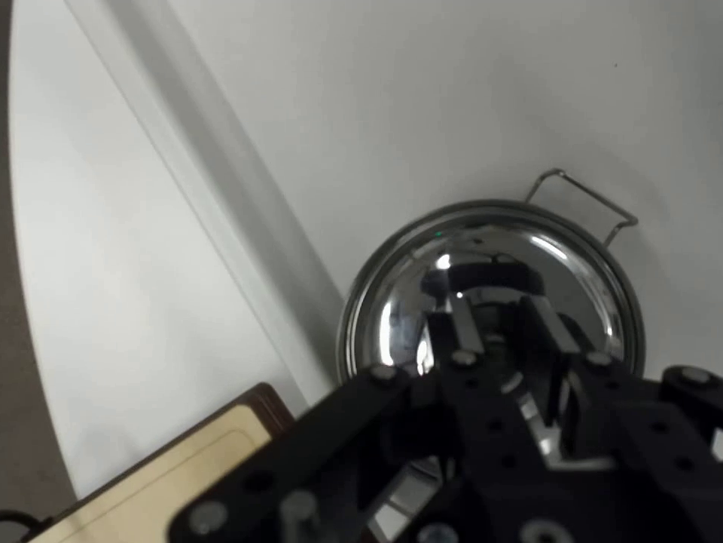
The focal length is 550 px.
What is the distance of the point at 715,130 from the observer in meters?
0.20

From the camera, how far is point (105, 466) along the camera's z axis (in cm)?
25.4

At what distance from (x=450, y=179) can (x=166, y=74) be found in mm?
114

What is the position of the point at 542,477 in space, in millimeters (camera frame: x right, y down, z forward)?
(28, 32, 84)

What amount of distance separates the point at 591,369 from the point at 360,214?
0.392ft

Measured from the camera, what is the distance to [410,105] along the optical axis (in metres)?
0.21

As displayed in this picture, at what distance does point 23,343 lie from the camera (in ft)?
3.74

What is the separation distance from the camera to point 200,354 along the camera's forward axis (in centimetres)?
24.1

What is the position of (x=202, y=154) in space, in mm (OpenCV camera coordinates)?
(-57, -42, 205)

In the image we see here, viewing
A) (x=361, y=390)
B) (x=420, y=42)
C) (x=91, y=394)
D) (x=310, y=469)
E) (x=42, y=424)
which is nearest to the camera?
(x=310, y=469)

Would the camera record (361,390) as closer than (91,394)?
Yes

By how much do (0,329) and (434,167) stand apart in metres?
1.20

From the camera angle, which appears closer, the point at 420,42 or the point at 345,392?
the point at 345,392

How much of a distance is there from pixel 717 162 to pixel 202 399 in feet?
0.75

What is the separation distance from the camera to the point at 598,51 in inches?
7.97

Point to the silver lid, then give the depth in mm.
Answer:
(495, 261), 183 mm

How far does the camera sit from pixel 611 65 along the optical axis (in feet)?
0.66

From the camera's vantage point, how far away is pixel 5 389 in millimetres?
1160
